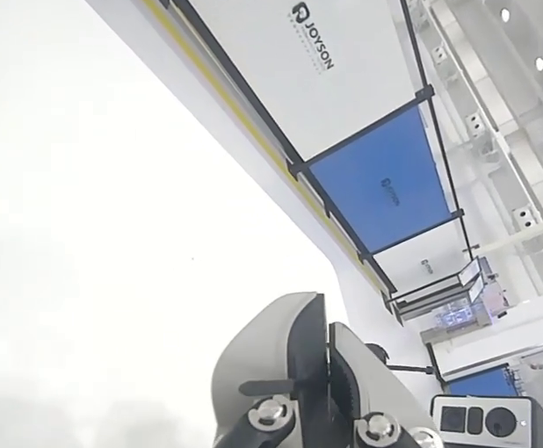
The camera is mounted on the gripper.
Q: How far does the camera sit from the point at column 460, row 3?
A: 5631 mm
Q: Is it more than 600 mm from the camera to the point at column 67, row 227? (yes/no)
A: No
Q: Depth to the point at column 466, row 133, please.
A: 4954 mm
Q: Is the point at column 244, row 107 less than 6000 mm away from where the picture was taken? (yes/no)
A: Yes
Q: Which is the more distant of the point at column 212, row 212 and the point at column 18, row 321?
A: The point at column 212, row 212
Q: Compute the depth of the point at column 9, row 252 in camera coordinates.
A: 239 mm
